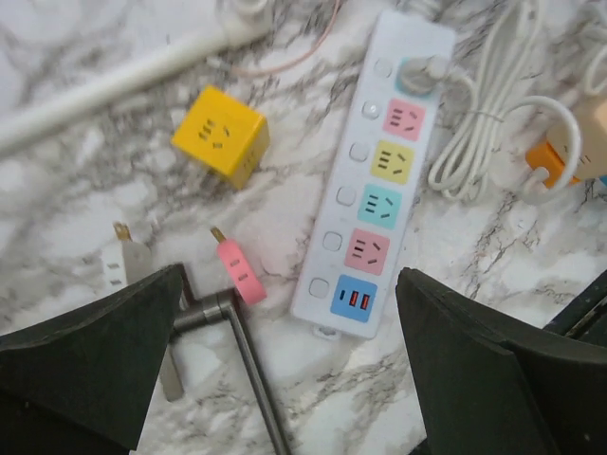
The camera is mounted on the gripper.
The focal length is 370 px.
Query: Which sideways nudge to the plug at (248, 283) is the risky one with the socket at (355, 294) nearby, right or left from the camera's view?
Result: right
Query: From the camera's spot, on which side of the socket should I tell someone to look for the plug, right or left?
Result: left
